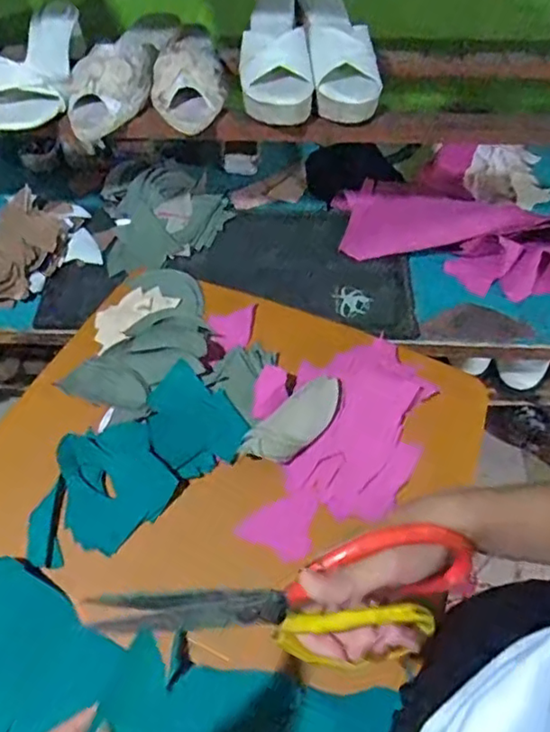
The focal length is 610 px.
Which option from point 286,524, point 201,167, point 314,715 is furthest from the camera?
point 201,167

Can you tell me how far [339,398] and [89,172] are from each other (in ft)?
2.25

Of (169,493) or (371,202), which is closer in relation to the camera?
(169,493)

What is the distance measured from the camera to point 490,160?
3.399 feet

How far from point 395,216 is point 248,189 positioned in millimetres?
285

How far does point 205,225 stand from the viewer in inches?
38.66

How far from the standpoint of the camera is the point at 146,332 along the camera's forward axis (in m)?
0.69

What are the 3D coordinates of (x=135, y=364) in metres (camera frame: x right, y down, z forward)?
(-0.156, -0.002, 0.679)

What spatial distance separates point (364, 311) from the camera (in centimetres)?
89.0

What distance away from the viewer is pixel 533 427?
1.50 metres

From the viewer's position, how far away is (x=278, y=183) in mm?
1080

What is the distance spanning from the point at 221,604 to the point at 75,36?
0.78 m

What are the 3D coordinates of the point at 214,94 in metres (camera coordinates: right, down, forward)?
(-0.075, -0.335, 0.727)

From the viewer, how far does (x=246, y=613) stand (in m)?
0.34

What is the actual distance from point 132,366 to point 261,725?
1.210ft

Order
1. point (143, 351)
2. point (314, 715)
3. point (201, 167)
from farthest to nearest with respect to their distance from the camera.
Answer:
point (201, 167), point (143, 351), point (314, 715)

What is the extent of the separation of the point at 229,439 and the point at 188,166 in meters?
0.63

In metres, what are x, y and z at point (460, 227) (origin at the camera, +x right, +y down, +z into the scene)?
(0.284, -0.212, 0.916)

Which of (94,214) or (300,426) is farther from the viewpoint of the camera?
(94,214)

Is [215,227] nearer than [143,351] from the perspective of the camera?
No

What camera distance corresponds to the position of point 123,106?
72.6 centimetres

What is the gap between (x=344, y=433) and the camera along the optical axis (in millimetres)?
642

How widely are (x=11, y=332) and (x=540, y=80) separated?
2.815 feet
